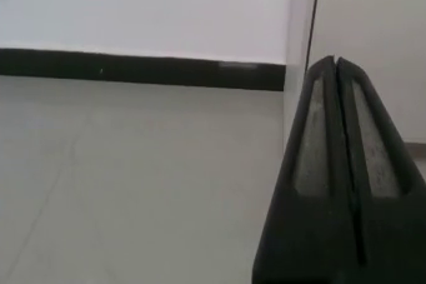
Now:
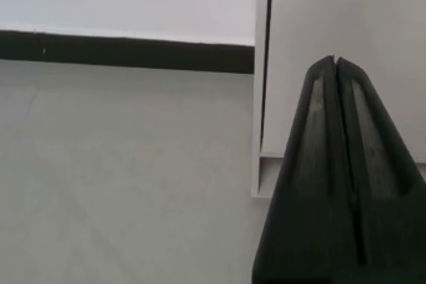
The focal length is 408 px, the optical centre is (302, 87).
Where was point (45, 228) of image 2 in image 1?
[111, 211]
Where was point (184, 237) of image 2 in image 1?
[231, 217]
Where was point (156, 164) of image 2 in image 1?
[203, 160]
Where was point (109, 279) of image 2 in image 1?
[170, 251]
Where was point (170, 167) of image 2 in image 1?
[215, 162]
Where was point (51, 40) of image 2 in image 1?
[110, 61]
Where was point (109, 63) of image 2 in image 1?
[157, 80]
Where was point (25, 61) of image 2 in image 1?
[84, 81]
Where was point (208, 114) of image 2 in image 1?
[243, 120]
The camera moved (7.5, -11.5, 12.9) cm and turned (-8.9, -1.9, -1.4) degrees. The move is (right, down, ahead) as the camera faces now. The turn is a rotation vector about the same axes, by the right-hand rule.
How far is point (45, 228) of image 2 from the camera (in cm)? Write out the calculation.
Same point in image 1: (111, 211)
Lens distortion: small
Corrected for the turn = (111, 211) rotated by (8.9, 1.9, 1.4) degrees = (131, 139)
Shift in y = 139 − 228 = -89 px
Pixels from centre = 139 − 87 = 52 px
Depth = (focal length × move down − pixels from centre × move ahead) ÷ shift = (408 × (-11.5) − 52 × 12.9) ÷ (-89) = (-4692 − 670.8) ÷ (-89) = -5362.8 ÷ (-89) = 60.3 cm
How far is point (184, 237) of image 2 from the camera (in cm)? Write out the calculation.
Same point in image 1: (231, 217)
Lens distortion: small
Corrected for the turn = (231, 217) rotated by (8.9, 1.9, 1.4) degrees = (245, 148)
Shift in y = 148 − 237 = -89 px
Pixels from centre = 148 − 87 = 61 px
Depth = (focal length × move down − pixels from centre × move ahead) ÷ shift = (408 × (-11.5) − 61 × 12.9) ÷ (-89) = (-4692 − 786.9) ÷ (-89) = -5478.9 ÷ (-89) = 61.6 cm
